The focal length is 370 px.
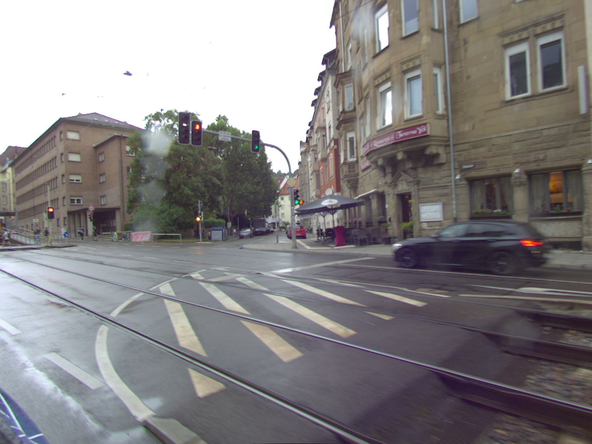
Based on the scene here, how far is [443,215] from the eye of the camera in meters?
15.8

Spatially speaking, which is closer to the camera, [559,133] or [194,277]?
[194,277]

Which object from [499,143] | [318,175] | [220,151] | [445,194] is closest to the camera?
[499,143]

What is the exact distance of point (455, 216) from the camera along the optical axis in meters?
15.3

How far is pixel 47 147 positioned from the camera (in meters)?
65.3

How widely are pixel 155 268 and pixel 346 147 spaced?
16966 mm

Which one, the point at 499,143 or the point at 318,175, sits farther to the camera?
the point at 318,175

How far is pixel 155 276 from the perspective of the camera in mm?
10996

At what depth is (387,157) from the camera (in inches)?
699

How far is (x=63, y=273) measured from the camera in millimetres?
12521

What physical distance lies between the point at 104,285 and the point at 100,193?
5699 centimetres

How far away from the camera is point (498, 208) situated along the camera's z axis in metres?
14.6

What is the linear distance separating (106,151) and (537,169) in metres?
59.1

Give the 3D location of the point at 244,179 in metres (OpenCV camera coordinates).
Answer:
(-9.87, -7.95, 70.50)

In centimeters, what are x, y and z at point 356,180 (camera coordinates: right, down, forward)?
(423, -287, 2591)

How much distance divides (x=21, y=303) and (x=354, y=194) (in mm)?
21996

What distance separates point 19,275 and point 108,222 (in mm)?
48930

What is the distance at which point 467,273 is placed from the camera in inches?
399

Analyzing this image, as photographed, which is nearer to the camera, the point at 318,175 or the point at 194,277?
the point at 194,277

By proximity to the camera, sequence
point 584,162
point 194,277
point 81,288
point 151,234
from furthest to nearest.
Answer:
point 151,234 → point 584,162 → point 194,277 → point 81,288

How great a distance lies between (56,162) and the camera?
6033 centimetres

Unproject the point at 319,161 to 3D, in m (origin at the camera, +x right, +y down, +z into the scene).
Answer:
(2.77, -7.01, 43.89)

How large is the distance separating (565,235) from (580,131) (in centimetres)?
591
